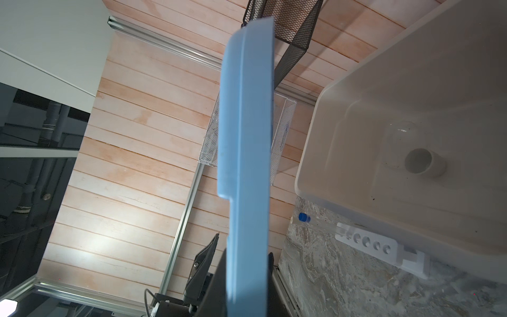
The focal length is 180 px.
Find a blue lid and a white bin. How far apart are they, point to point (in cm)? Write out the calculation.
Blue lid: pixel (247, 131), depth ≈ 6.0 cm
White bin: pixel (411, 71), depth ≈ 26.4 cm
Difference across the image ≈ 27.7 cm
Depth difference = 26.4 - 6.0 = 20.4 cm
Straight-line distance = √(difference across the image² + depth difference²) = √(27.7² + 20.4²) = 34.4 cm
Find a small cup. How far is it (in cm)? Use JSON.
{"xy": [423, 164], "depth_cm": 28.9}
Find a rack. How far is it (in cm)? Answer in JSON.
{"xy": [367, 243], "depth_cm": 33.1}
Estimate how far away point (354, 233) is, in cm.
35.7
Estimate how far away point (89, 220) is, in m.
0.728
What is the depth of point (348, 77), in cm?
32.9
